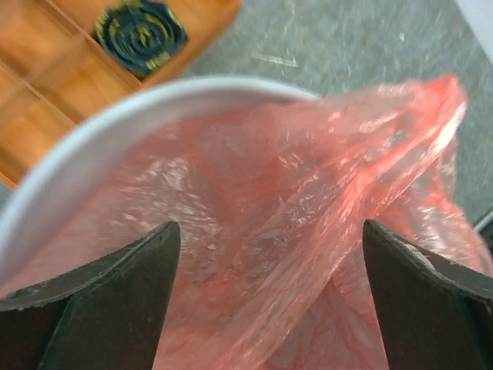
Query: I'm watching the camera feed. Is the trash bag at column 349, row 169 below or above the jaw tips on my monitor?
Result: Above
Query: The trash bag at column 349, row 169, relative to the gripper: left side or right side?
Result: Right
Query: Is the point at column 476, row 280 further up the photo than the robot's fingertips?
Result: No
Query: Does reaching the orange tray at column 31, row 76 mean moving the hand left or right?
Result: Left
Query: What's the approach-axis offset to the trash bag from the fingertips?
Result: 3.0 cm
